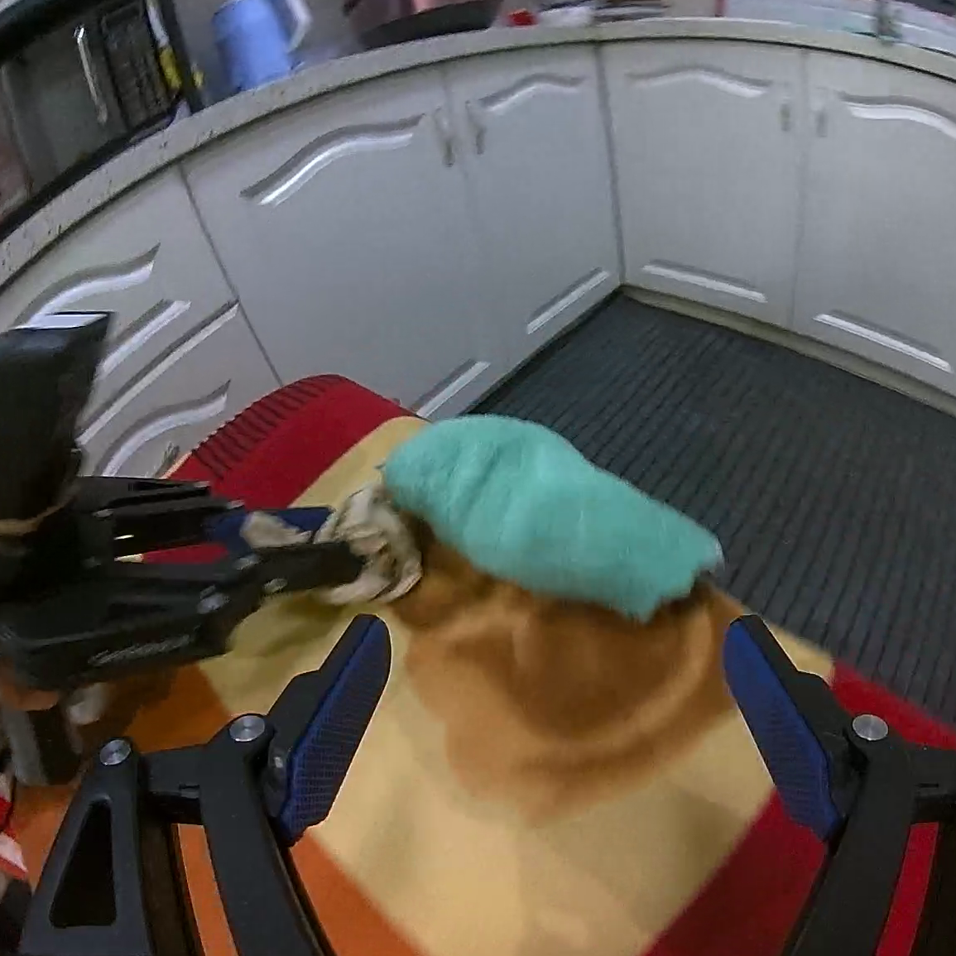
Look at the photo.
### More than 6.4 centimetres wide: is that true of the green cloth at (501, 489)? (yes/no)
no

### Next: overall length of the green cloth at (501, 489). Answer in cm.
Approximately 11.1 centimetres.

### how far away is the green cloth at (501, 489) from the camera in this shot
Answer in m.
It's about 0.176 metres away.

